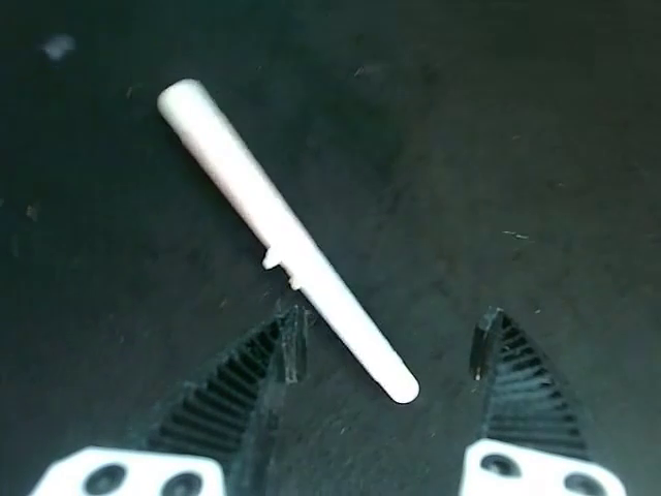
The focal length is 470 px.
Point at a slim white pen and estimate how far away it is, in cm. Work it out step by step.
Position in the image: (279, 233)
Edges: (168, 87), (397, 402)
Apparent size = √((397 − 168)² + (402 − 87)²) = 389 px
Actual size ≈ 15.3 cm
Distance = focal length × actual size / apparent size = 470 × 15.3 / 389 = 18.5 cm
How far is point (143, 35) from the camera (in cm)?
17.0
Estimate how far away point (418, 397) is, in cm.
20.6
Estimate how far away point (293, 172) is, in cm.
18.7
